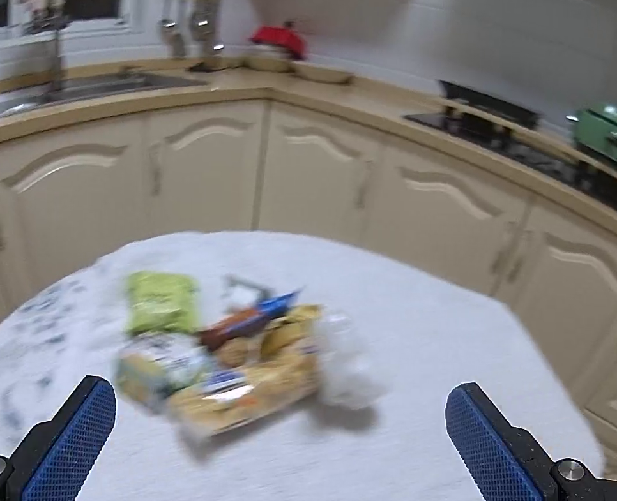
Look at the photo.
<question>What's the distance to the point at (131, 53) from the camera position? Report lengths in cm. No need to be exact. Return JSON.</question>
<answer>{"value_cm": 133}</answer>
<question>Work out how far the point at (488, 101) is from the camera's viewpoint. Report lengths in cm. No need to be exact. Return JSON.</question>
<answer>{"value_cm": 97}</answer>
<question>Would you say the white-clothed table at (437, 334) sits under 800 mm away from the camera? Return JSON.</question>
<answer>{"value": true}</answer>
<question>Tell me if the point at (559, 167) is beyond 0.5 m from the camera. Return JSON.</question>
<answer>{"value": true}</answer>
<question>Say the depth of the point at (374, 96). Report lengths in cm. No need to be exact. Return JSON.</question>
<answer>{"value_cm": 134}</answer>
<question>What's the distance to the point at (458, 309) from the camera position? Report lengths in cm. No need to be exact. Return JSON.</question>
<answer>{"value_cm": 41}</answer>
